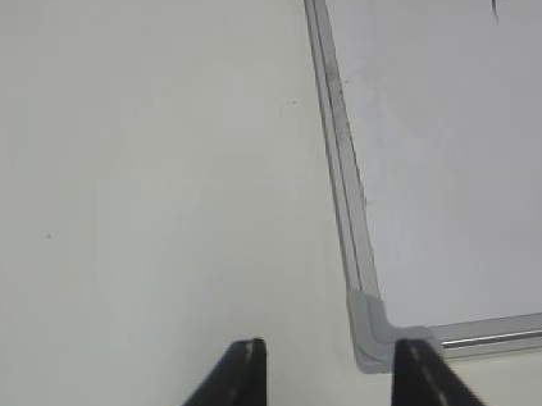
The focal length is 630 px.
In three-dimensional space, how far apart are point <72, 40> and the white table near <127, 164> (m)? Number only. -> 0.181
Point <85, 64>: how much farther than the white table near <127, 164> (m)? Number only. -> 0.086
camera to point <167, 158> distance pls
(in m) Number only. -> 0.487
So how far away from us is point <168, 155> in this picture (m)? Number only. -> 0.488
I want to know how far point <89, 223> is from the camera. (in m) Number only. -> 0.457
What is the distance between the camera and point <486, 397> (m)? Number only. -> 0.335
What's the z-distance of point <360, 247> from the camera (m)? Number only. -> 0.403
